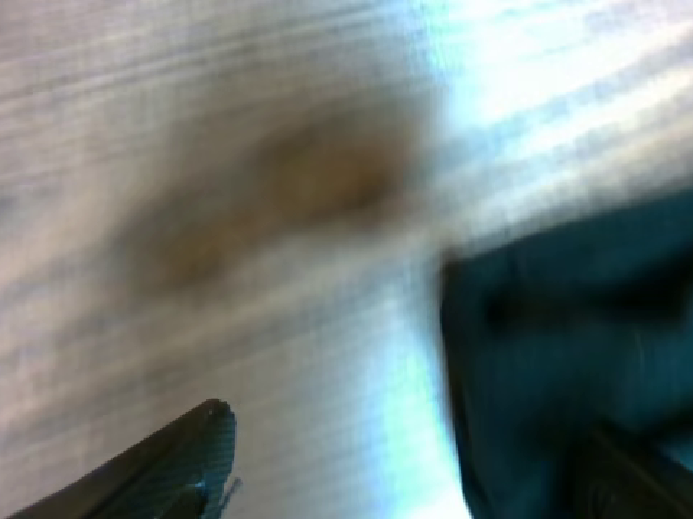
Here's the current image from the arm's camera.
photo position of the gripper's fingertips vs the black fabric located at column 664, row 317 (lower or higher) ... lower
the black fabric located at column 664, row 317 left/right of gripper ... right
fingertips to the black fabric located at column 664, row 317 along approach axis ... 3.1 cm
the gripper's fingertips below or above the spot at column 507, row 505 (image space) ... above
